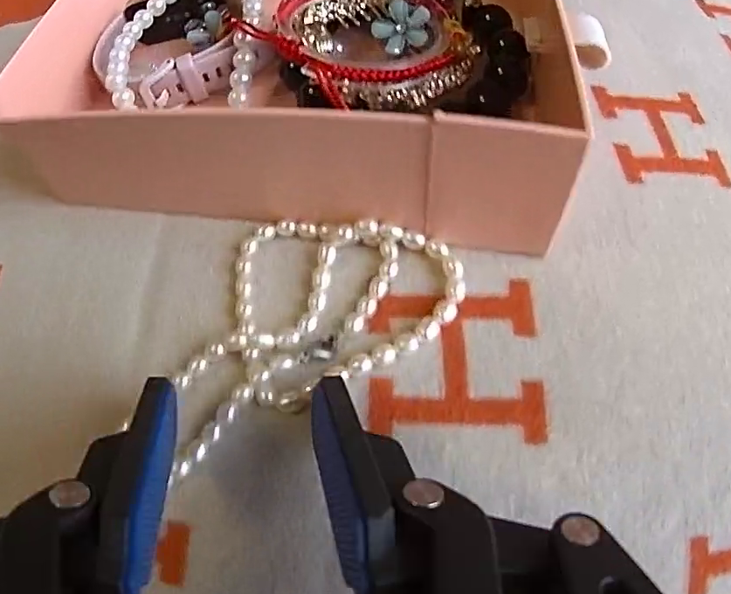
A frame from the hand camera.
**Question:** Distance from camera: which is greater, the spot at <438, 255> or the spot at <296, 149>? Answer in a sentence.
**Answer:** My answer is the spot at <438, 255>.

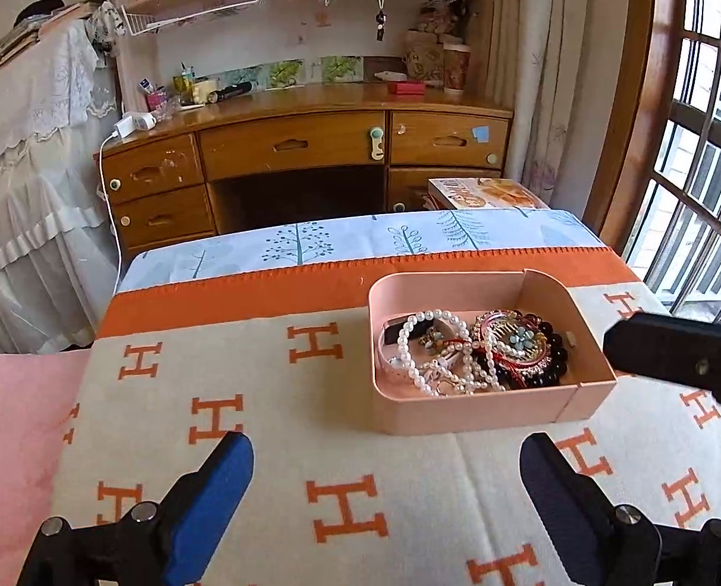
**Question:** Distance from camera: which is greater, the spot at <190, 431> or the spot at <418, 197>? Answer in a sentence.
**Answer:** My answer is the spot at <418, 197>.

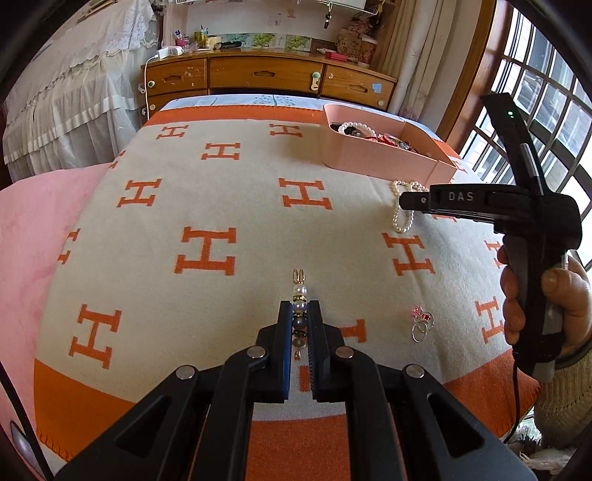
**Question:** Distance from camera: which is greater, the spot at <108, 188> or the spot at <326, 434>? Answer in a sentence.
**Answer:** My answer is the spot at <108, 188>.

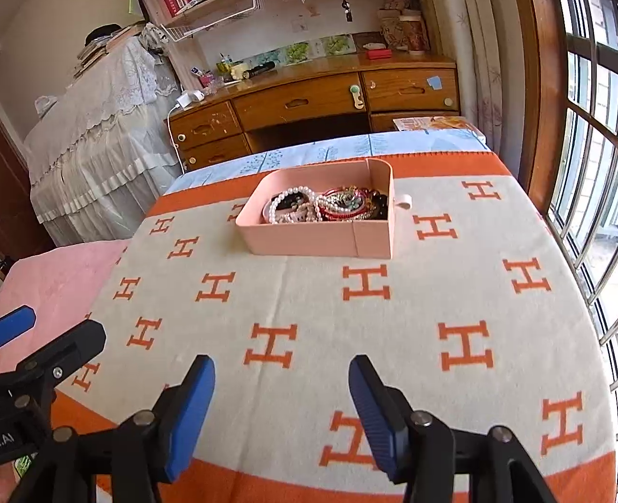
**Question:** Distance from camera: which is greater, the spot at <209, 252> or the spot at <413, 129>? Answer in a sentence.
**Answer:** My answer is the spot at <413, 129>.

